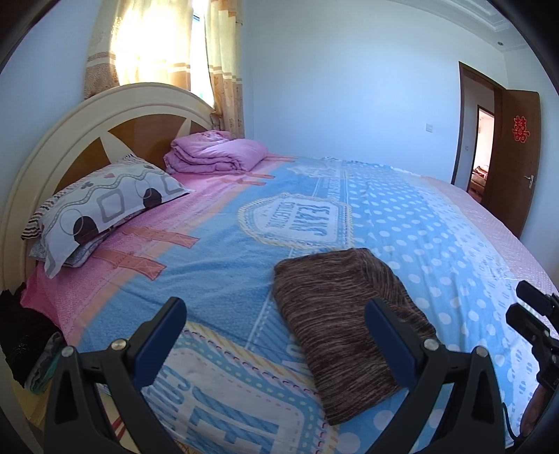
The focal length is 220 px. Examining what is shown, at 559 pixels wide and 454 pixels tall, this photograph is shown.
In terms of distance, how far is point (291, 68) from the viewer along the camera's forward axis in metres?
1.833

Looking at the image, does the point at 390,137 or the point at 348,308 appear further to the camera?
the point at 390,137

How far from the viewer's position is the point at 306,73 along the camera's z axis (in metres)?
1.827

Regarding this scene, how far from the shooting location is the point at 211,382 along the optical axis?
20.4 cm

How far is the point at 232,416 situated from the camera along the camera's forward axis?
17.2cm

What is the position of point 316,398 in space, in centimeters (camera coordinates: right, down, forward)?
(5.1, 18.9, 19.5)

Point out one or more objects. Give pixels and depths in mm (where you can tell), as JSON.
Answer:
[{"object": "patterned pillow", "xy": [105, 206], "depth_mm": 436}, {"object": "brown striped garment", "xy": [343, 321], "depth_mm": 254}, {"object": "folded pink quilt", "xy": [217, 152], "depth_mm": 995}, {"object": "brown door", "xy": [513, 157]}, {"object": "headboard", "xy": [70, 140]}, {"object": "blue dotted blanket", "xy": [412, 217], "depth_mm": 619}]

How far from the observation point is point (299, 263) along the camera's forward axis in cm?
35.8

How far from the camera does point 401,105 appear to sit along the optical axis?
1690mm

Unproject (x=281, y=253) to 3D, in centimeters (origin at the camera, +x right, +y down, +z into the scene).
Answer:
(1.8, 3.3, 44.2)

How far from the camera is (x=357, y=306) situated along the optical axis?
0.926 ft

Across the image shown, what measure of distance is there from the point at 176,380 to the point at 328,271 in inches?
10.91

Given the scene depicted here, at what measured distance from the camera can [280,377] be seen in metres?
0.219

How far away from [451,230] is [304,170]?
0.758 metres

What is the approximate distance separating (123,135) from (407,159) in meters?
2.572

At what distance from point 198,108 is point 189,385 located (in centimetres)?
148.7

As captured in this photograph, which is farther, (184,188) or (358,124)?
(358,124)

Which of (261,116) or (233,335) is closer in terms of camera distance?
(233,335)
